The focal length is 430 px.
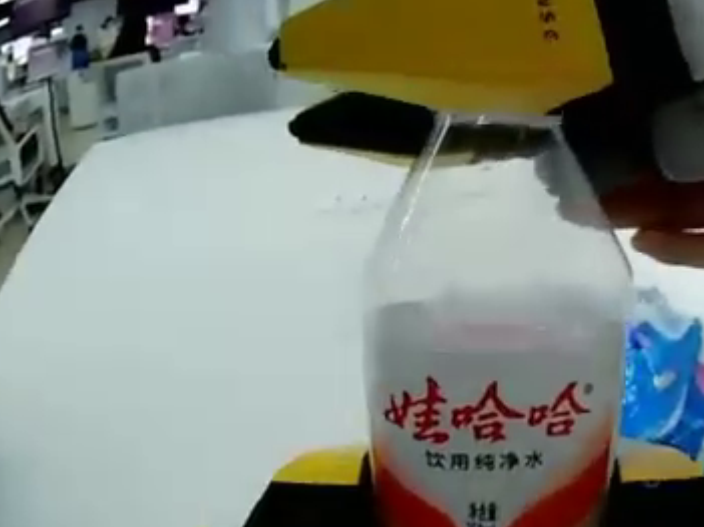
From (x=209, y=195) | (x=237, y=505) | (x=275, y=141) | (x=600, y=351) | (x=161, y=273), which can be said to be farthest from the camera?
(x=275, y=141)

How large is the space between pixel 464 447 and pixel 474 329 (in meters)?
0.021

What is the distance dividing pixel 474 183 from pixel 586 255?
0.069 ft

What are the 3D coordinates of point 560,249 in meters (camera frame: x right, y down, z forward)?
(0.031, -0.002, 0.059)

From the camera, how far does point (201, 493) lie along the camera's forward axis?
0.221 m

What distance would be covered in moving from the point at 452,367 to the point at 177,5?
351.6cm

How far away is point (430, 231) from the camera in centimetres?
6.5

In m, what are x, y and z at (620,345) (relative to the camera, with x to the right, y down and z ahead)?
(0.043, 0.014, 0.058)

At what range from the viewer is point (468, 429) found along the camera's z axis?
0.063 meters

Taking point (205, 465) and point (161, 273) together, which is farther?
point (161, 273)

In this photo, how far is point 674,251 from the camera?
10.5 centimetres

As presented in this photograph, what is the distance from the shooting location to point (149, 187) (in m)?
0.617

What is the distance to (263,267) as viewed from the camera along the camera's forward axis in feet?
1.385

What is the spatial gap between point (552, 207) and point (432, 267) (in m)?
0.021

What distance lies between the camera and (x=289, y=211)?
0.529 metres

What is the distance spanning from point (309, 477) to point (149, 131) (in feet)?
3.377

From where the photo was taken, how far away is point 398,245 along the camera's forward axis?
6.8cm

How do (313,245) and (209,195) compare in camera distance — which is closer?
(313,245)

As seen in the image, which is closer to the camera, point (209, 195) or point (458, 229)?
point (458, 229)

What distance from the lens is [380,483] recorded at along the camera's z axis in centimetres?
7.7

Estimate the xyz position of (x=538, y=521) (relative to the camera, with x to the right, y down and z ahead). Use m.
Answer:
(0.030, 0.047, 0.061)

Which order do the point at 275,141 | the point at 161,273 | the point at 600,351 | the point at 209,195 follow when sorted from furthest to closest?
the point at 275,141 → the point at 209,195 → the point at 161,273 → the point at 600,351

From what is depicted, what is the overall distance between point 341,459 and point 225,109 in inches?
43.69
